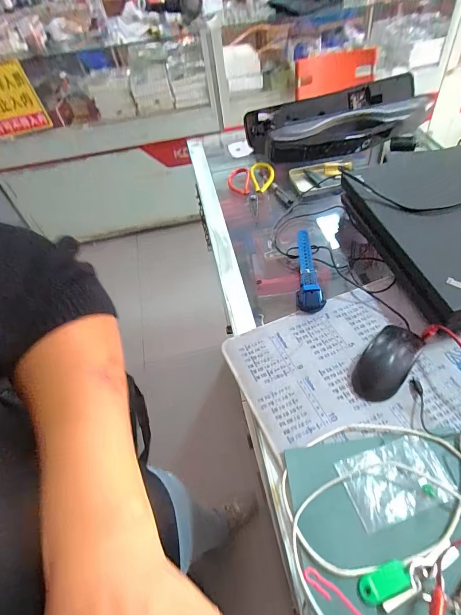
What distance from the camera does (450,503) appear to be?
289mm

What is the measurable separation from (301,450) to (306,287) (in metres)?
0.23

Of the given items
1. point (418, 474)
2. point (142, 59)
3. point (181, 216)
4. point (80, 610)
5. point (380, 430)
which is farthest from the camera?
point (181, 216)

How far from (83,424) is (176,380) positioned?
155.0cm

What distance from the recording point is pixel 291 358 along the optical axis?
439 millimetres

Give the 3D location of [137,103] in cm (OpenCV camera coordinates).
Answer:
(-40.6, -89.5, 171.7)

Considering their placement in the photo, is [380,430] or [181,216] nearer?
[380,430]

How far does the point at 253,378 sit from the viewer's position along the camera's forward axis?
42.7 centimetres

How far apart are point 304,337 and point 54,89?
190.5 cm

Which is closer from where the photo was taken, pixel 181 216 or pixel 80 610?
pixel 80 610

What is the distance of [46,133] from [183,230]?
2.587ft

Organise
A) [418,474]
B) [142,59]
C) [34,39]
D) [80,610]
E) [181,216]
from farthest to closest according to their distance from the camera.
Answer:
[181,216], [142,59], [34,39], [418,474], [80,610]

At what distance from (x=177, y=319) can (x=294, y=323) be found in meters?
1.63

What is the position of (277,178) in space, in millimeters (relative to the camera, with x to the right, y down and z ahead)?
(103, -266, 759)

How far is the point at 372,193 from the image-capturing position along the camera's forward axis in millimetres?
546

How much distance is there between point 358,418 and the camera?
36.9 cm

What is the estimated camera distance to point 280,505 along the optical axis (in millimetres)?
326

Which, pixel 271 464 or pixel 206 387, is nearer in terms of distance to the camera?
pixel 271 464

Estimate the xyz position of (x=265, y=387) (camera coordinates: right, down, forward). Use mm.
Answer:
(45, 102, 415)

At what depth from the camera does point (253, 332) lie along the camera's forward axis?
0.48 metres

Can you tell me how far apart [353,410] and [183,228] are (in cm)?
198.8

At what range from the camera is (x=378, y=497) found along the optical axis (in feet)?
1.00

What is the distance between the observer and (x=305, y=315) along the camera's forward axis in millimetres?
486
